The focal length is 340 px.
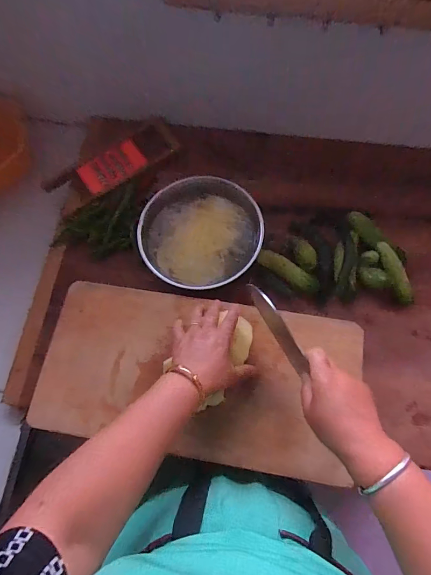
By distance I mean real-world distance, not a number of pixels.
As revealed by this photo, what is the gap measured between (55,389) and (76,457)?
0.758 feet

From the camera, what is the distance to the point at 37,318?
0.615m

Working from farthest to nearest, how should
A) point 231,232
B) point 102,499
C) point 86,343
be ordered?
point 231,232
point 86,343
point 102,499

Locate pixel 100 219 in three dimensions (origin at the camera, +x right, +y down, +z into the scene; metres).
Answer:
(-0.217, -0.126, 0.665)

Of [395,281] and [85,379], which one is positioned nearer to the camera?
[85,379]

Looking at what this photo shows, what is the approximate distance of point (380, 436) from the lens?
322 mm

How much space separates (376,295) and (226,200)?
0.305 meters

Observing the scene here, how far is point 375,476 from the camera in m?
0.300

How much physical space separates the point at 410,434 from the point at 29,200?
82.3cm

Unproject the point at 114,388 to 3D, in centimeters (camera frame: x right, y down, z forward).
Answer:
(-15.1, 15.2, 50.1)

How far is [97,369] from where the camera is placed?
517mm

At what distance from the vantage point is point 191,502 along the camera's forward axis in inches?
15.41

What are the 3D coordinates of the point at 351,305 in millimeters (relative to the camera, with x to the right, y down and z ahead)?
(231, 31, 573)

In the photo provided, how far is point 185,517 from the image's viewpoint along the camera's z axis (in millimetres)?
365

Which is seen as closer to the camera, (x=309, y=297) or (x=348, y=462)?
(x=348, y=462)

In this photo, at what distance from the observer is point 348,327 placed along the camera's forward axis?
51.1cm

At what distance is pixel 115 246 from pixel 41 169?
23.6cm

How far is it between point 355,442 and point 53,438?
506 millimetres

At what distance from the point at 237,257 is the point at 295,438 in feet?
0.980

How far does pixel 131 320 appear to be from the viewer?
54.0cm

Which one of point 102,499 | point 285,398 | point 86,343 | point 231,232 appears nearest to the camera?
point 102,499

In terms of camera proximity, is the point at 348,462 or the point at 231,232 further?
the point at 231,232

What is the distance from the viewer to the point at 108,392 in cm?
50.0
